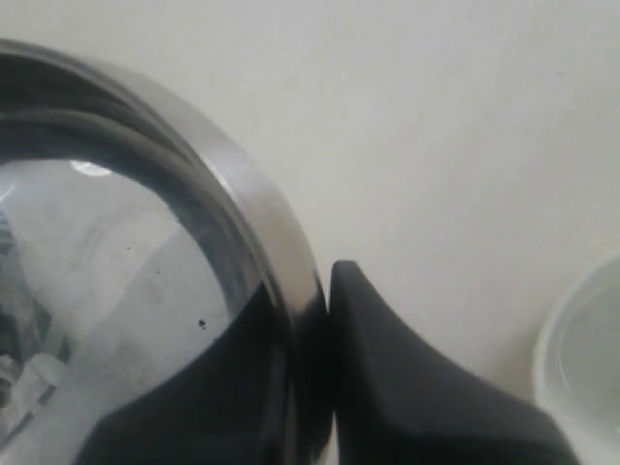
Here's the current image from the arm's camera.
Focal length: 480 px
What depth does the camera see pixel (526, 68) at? 10.4 inches.
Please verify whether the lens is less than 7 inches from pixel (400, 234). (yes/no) No.
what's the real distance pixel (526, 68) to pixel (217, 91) 7.0 inches.
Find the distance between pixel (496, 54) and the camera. 10.5 inches.
